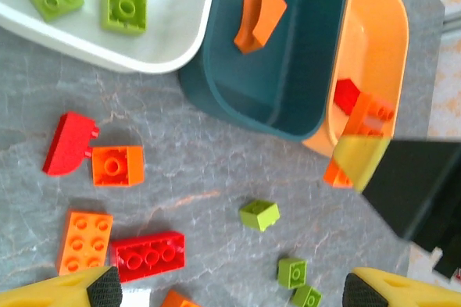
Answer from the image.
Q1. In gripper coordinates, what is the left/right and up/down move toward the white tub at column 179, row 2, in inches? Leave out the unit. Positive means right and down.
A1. -1.9, -3.4

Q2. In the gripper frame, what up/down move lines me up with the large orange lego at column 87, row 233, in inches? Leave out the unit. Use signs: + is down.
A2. 3.1

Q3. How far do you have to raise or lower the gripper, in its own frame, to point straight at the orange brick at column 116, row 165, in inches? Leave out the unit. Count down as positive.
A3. 1.3

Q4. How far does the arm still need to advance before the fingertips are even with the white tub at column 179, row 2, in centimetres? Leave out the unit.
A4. 23.5

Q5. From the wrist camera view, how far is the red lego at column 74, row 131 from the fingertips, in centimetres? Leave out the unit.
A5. 17.6

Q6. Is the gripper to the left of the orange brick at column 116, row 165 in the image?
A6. no

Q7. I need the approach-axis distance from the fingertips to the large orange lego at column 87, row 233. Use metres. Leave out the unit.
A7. 0.121

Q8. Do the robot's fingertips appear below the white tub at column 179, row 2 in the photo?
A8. yes

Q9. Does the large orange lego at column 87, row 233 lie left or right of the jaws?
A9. left

